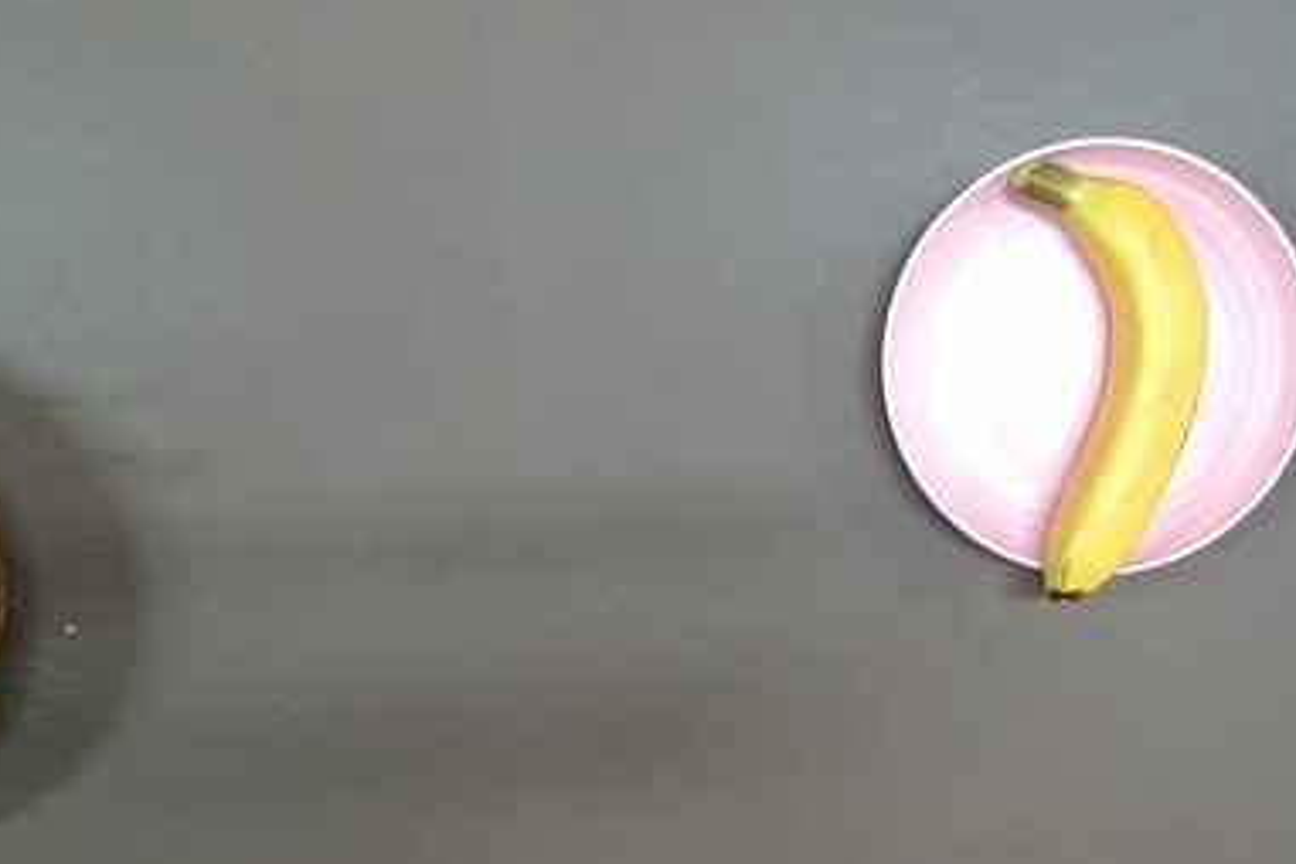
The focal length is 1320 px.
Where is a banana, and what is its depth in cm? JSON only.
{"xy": [1134, 243], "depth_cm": 56.8}
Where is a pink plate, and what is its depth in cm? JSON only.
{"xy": [998, 318], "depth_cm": 60.9}
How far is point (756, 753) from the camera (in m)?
0.653
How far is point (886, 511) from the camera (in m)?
0.633
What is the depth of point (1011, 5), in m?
0.594
